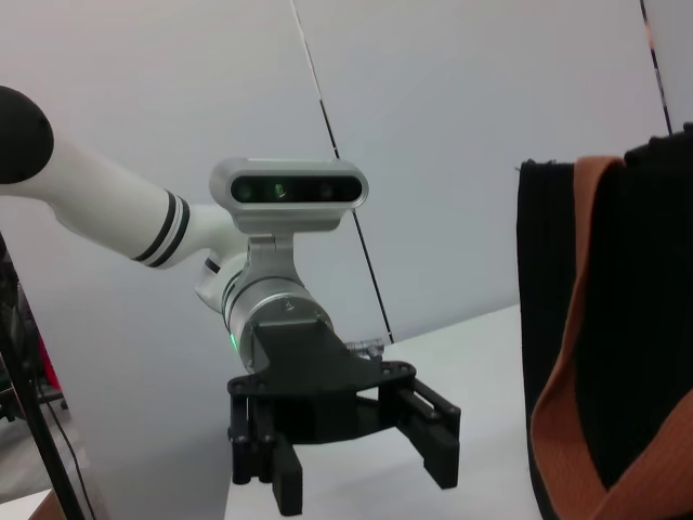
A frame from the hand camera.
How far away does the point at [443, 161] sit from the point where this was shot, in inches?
Around 31.9 in.
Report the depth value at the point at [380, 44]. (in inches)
Around 30.8 in.
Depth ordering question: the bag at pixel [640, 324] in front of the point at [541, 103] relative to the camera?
Yes.
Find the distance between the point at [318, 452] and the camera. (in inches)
Around 23.5 in.
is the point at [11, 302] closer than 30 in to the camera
No.
